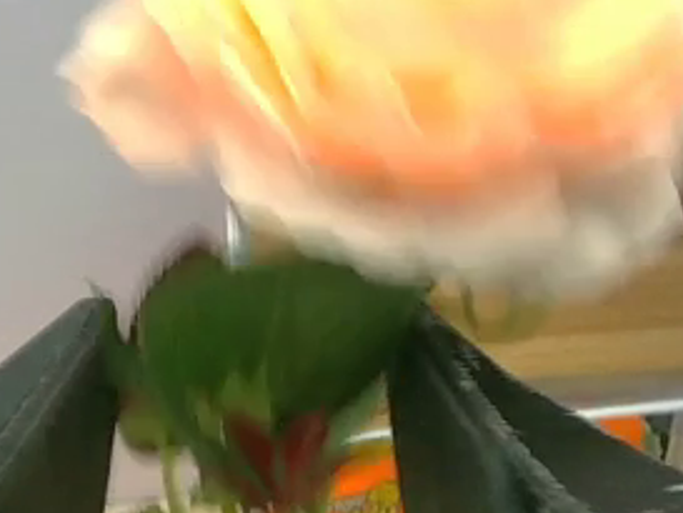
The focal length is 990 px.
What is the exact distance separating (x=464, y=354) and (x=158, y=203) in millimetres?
438

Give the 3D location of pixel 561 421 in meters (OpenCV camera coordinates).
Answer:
(0.021, 0.016, 0.099)

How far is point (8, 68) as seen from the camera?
19.22 inches

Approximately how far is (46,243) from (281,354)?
0.44 metres

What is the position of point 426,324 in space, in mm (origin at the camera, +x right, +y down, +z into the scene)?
(11, 9, 132)

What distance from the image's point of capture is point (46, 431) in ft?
0.32

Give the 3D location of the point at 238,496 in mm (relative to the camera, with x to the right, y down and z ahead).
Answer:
(-15, 34, 141)

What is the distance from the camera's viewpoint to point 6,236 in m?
0.53

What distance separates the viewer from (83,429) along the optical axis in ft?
0.38

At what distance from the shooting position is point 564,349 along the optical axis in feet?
1.15

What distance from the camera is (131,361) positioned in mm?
137

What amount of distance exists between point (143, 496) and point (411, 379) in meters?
0.53

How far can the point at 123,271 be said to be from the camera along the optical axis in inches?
21.83

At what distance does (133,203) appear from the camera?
537mm

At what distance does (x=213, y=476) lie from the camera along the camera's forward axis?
0.14 meters
